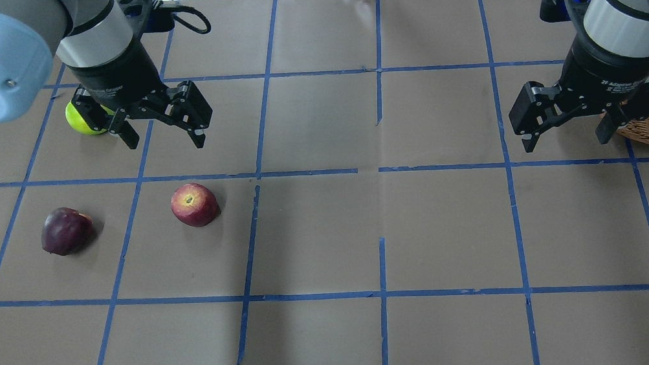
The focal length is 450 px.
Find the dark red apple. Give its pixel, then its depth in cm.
(65, 231), 79.8 cm
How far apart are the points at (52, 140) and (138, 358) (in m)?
0.508
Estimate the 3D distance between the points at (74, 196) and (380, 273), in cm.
62.7
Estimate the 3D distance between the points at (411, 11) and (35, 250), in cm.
91.5
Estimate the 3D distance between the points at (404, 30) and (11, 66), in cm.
83.6
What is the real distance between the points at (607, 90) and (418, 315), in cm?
49.0
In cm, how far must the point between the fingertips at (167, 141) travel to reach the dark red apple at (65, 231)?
35.3
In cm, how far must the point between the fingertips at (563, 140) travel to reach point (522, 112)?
10.6
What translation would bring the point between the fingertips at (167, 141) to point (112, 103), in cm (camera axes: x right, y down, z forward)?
-0.6, -3.1, -12.1
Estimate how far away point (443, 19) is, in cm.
103.3
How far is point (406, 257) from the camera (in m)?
0.809
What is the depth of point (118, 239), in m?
0.858
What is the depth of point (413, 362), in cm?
73.7
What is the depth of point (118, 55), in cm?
44.9
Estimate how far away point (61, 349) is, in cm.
77.4
